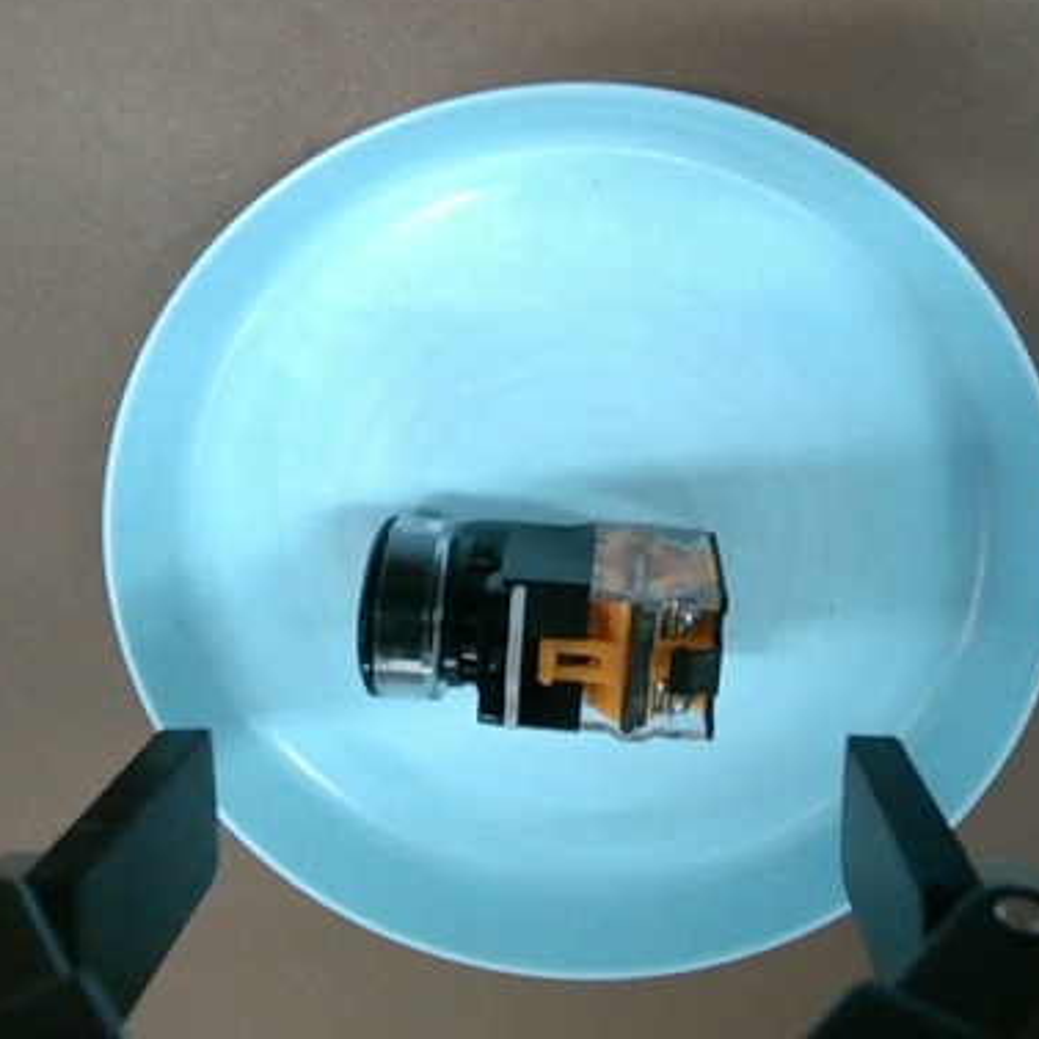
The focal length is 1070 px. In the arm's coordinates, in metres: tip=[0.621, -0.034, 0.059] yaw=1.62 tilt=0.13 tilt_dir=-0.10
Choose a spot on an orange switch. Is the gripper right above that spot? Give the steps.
Orange switch: pixel (547, 632)
Spot straight below the gripper: (541, 698)
Gap right in the picture ≈ 0.002 m
Gap up in the picture ≈ 0.013 m
Picture right, in the arm's axes = (cos(yaw), sin(yaw)) = (cos(1.62), sin(1.62)) = (-0.049, 0.999)
Picture up, in the arm's axes = (-sin(yaw), cos(yaw)) = (-0.999, -0.049)
Move = gap right * picture right + gap up * picture up = 0.002 * (-0.049, 0.999) + 0.013 * (-0.999, -0.049) = (-0.013, 0.001) m
New position = tip + move = (0.621, -0.034) + (-0.013, 0.001) = (0.608, -0.033) m
Distance to move = sqrt((-0.013)^2 + 0.001^2) = 0.013 m
Lined up (within 0.02 m)? 0.013 < 0.02, so yes
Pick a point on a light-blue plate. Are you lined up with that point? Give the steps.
Light-blue plate: pixel (588, 326)
Spot straight below the gripper: (541, 698)
Gap right in the picture ≈ 0.009 m
Gap up in the picture ≈ 0.063 m
Picture right, in the arm's axes = (cos(yaw), sin(yaw)) = (cos(1.62), sin(1.62)) = (-0.049, 0.999)
Picture up, in the arm's axes = (-sin(yaw), cos(yaw)) = (-0.999, -0.049)
Move = gap right * picture right + gap up * picture up = 0.009 * (-0.049, 0.999) + 0.063 * (-0.999, -0.049) = (-0.063, 0.006) m
New position = tip + move = (0.621, -0.034) + (-0.063, 0.006) = (0.558, -0.028) m
Distance to move = sqrt((-0.063)^2 + 0.006^2) = 0.063 m
Lined up (within 0.02 m)? 0.063 >= 0.02, so no
